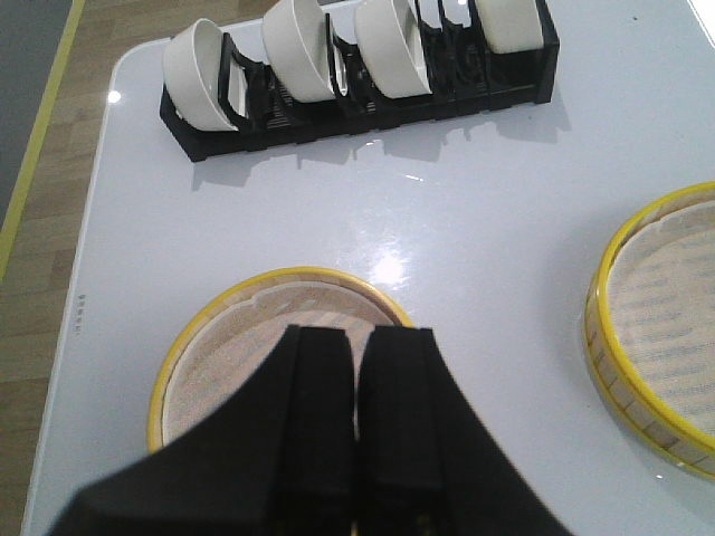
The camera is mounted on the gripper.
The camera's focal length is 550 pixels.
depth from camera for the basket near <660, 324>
About 42.1 centimetres
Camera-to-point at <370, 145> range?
About 59.9 centimetres
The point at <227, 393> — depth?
About 46.1 centimetres
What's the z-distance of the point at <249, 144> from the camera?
About 61.3 centimetres
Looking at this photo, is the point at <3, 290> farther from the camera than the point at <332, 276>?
Yes
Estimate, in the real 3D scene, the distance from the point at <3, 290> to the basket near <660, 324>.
About 178.5 centimetres
